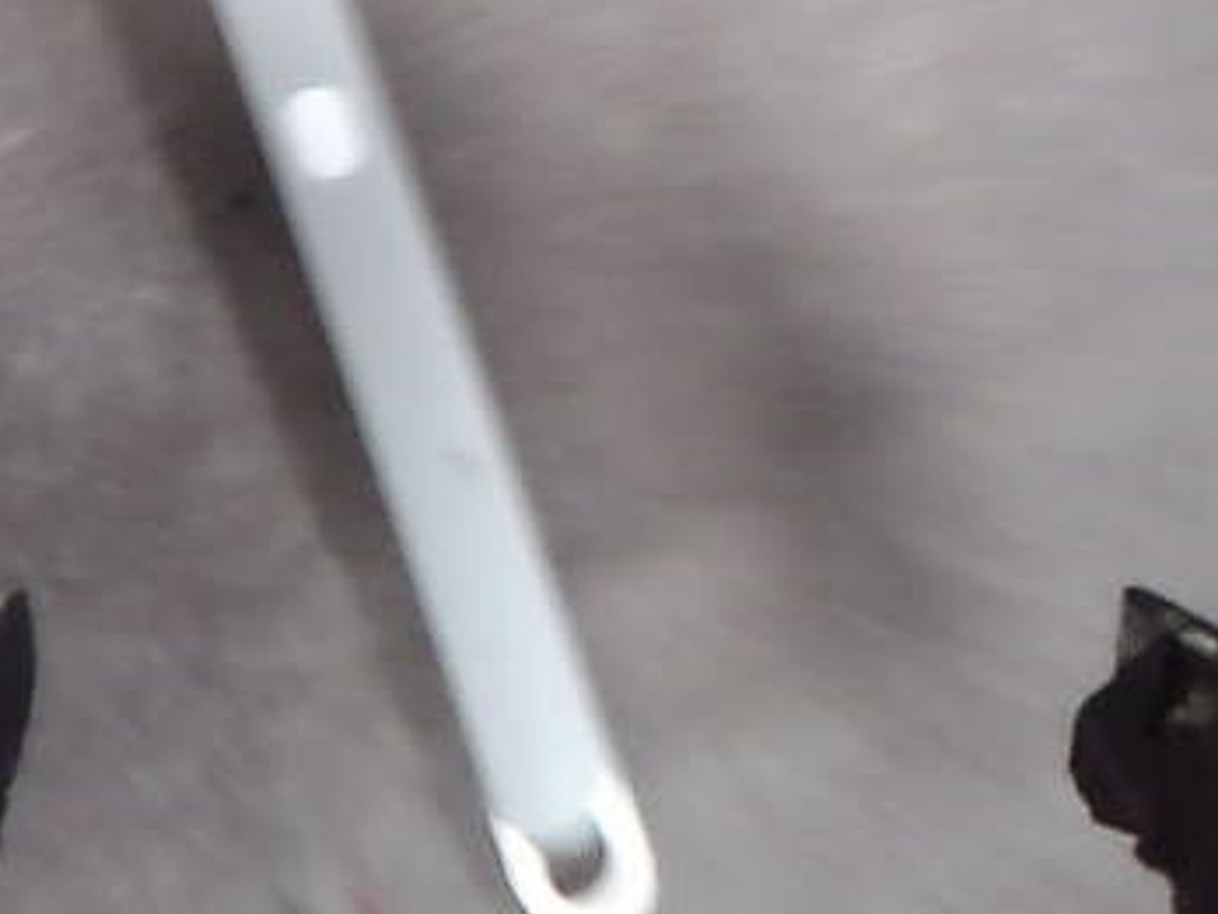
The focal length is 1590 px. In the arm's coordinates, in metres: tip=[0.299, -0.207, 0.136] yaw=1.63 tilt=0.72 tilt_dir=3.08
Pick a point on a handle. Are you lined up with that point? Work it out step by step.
Handle: pixel (428, 449)
Where the gripper would land if lowered vertically: (504, 810)
Offset right in the image ~ -0.012 m
Offset up in the image ~ 0.051 m
Image right, in the arm's axes = (cos(yaw), sin(yaw)) = (cos(1.63), sin(1.63)) = (-0.059, 0.998)
Image up, in the arm's axes = (-sin(yaw), cos(yaw)) = (-0.998, -0.059)
Move = offset right * image right + offset up * image up = -0.012 * (-0.059, 0.998) + 0.051 * (-0.998, -0.059) = (-0.050, -0.015) m
Goal = tip + move = (0.299, -0.207) + (-0.050, -0.015) = (0.249, -0.222) m
Distance to move = sqrt((-0.050)**2 + (-0.015)**2) = 0.052 m
Lined up (within 0.02 m)? 0.052 >= 0.02, so no
